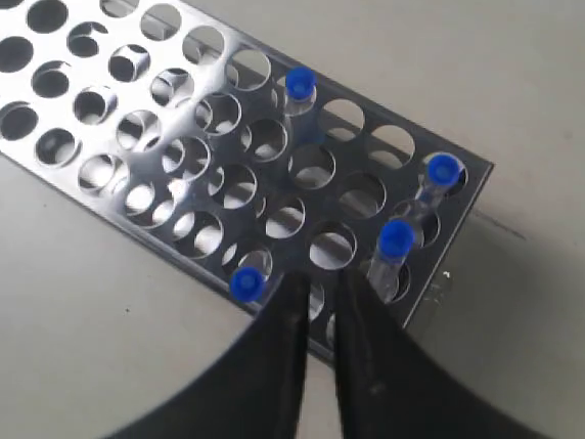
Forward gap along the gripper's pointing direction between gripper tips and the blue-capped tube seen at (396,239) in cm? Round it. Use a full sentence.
Along the gripper's pointing direction, the blue-capped tube seen at (396,239) lies ahead of the fingertips by 5 centimeters.
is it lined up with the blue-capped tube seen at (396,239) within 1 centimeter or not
No.
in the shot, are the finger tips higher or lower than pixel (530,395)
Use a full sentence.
In the shot, the finger tips appear higher than pixel (530,395).
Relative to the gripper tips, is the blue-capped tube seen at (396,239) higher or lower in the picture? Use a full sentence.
The blue-capped tube seen at (396,239) is higher in the picture.
